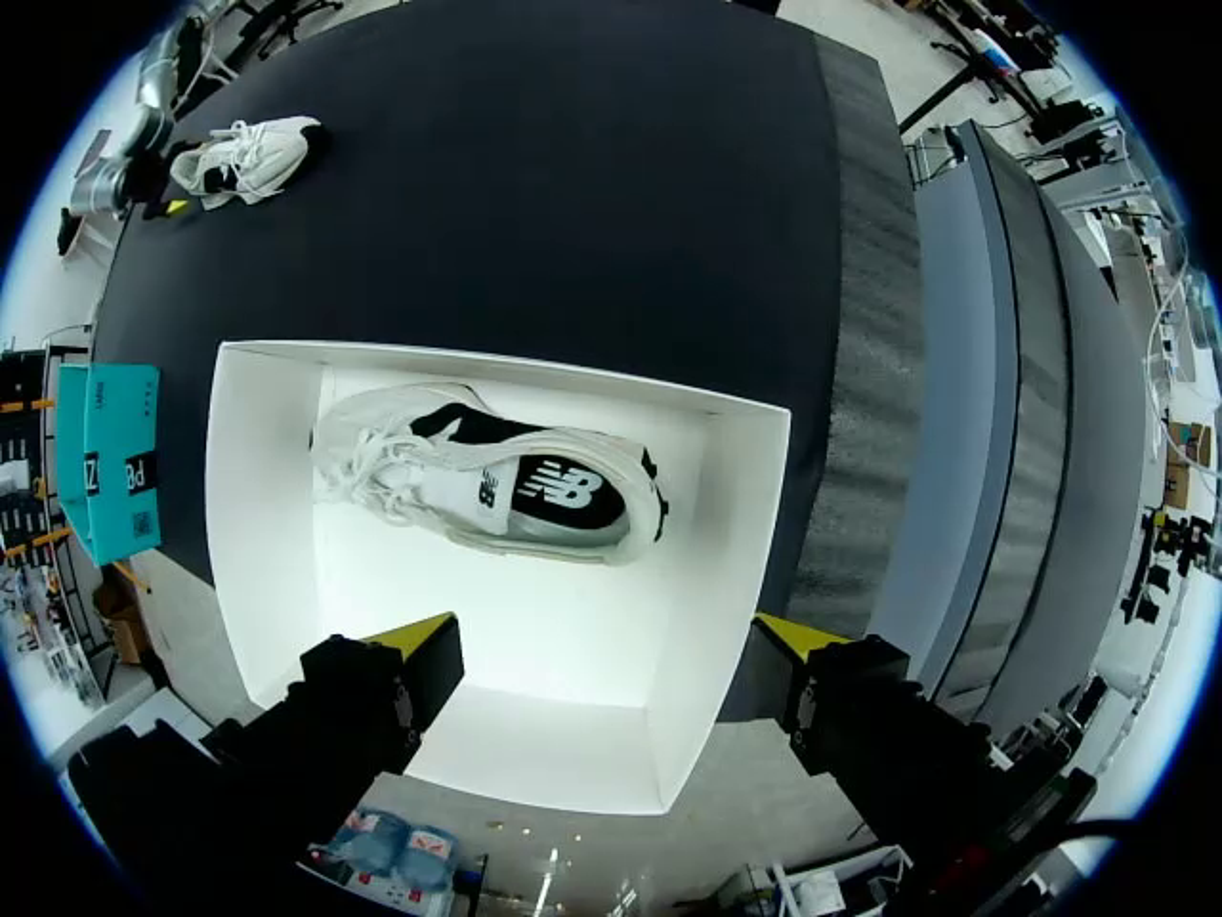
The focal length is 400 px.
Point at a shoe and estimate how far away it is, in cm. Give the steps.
Position in the image: (426, 457)
Endpoints: (468, 546), (506, 420)
Apparent span = √((506 - 468)² + (546 - 420)²) = 132 px
True span ≈ 8.7 cm
Depth = focal length · true span / apparent span = 400 · 8.7 / 132 = 26.4 cm
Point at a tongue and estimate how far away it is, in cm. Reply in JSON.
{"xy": [478, 497], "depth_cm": 24.6}
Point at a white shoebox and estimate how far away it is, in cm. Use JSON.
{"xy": [600, 667], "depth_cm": 35.1}
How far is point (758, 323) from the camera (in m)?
0.321
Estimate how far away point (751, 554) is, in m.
0.211
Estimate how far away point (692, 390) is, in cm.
18.3
